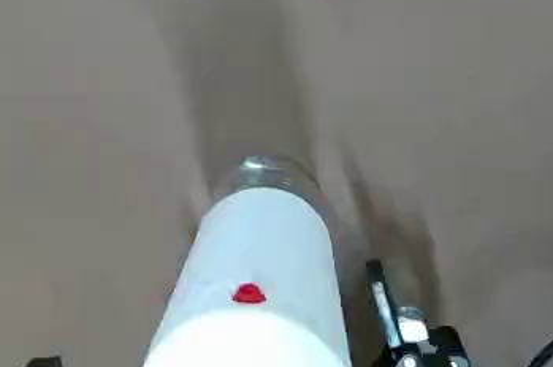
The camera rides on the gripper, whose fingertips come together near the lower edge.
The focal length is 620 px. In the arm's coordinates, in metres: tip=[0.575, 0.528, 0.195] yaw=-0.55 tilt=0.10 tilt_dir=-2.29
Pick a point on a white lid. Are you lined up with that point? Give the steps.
White lid: pixel (247, 331)
Going straight down, the gripper lands at: (245, 359)
Error right in the image ~ 0.001 m
Error up in the image ~ 0.011 m
Image right, in the arm's axes = (cos(yaw), sin(yaw)) = (cos(-0.55), sin(-0.55)) = (0.853, -0.523)
Image up, in the arm's axes = (-sin(yaw), cos(yaw)) = (0.523, 0.853)
Move = error right * image right + error up * image up = 0.001 * (0.853, -0.523) + 0.011 * (0.523, 0.853) = (0.007, 0.009) m
Target = tip + move = (0.575, 0.528) + (0.007, 0.009) = (0.582, 0.537) m
Distance to move = sqrt(0.007**2 + 0.009**2) = 0.011 m
Lined up (within 0.02 m)? 0.011 < 0.02, so yes
